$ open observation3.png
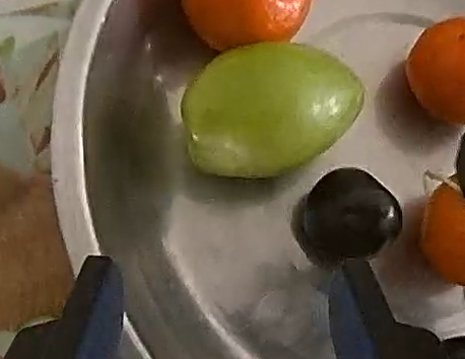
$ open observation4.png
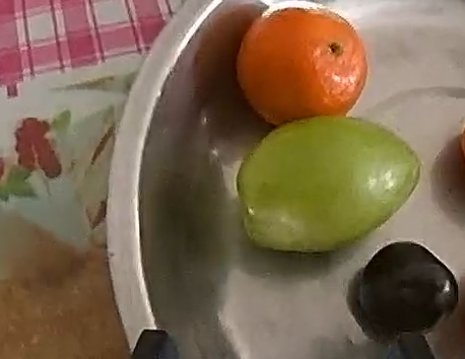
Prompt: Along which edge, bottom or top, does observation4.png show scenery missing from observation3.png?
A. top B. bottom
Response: A

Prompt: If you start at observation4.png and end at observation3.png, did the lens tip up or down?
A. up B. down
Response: B

